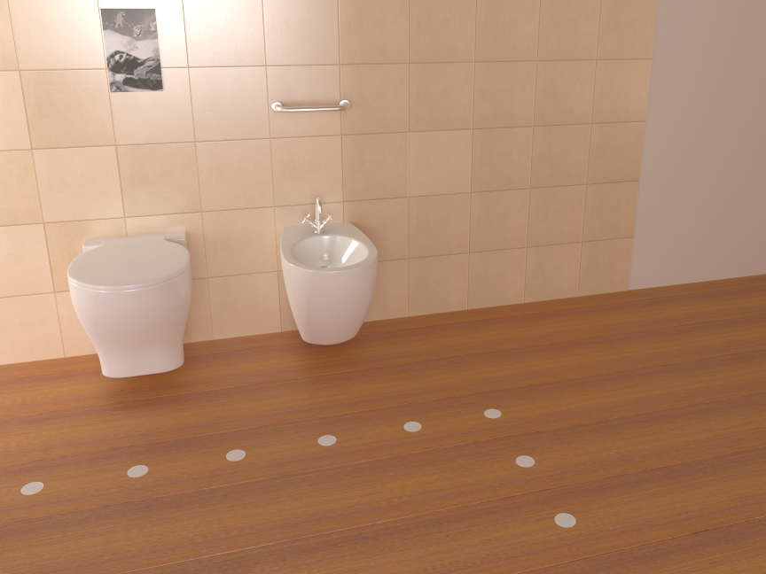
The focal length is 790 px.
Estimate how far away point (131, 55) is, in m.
2.690
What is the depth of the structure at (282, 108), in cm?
290.8
